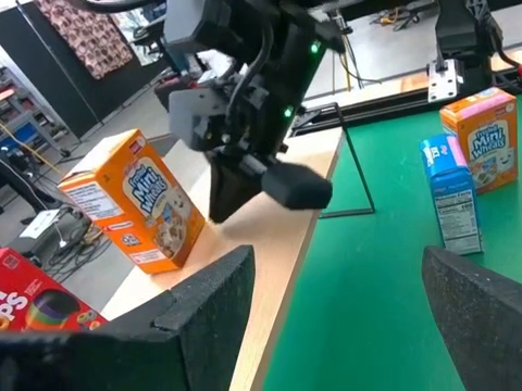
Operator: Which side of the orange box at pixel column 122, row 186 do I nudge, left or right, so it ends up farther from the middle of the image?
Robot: right
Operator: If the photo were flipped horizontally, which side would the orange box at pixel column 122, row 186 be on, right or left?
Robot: right
